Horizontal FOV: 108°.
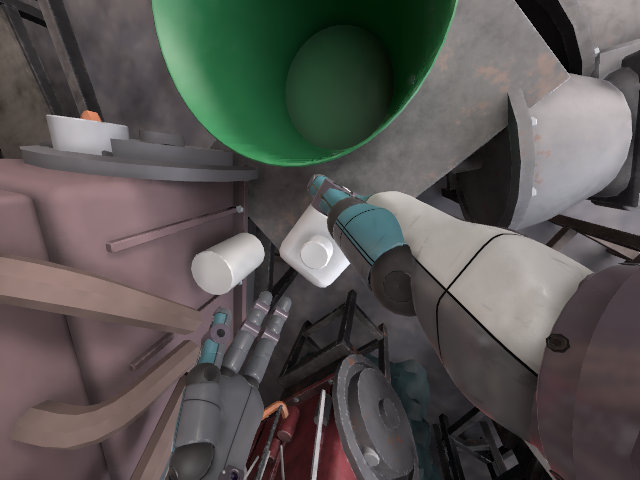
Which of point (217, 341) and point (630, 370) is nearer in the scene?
point (630, 370)

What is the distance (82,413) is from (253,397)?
216 mm

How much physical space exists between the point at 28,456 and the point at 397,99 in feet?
2.188

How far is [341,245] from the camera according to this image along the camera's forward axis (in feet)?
0.421

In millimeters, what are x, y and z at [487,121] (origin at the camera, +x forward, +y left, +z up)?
(424, -302, 213)

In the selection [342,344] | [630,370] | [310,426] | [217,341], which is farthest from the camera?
[342,344]

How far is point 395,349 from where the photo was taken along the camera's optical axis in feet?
4.781

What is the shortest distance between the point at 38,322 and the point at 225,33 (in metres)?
0.420

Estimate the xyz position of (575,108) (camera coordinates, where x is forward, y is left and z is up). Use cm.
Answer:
(39.6, -43.0, 22.1)

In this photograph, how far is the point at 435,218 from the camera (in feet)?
0.313

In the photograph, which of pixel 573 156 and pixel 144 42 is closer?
pixel 573 156

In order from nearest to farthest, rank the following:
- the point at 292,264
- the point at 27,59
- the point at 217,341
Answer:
the point at 217,341 → the point at 292,264 → the point at 27,59

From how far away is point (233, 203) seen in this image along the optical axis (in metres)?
0.567

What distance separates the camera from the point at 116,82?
1358 mm

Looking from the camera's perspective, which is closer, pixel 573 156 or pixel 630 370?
pixel 630 370

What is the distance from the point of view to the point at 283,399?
1.029m

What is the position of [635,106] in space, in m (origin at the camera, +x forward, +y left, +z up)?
(0.420, -0.563, 0.238)

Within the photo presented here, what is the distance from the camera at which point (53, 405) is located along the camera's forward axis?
0.283m

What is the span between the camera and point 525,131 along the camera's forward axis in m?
0.390

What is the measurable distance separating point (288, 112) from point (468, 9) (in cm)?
34.6

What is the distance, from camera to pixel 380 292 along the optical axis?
3.78 inches

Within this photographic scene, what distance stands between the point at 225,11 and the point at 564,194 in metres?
0.628

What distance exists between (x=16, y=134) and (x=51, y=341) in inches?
69.96
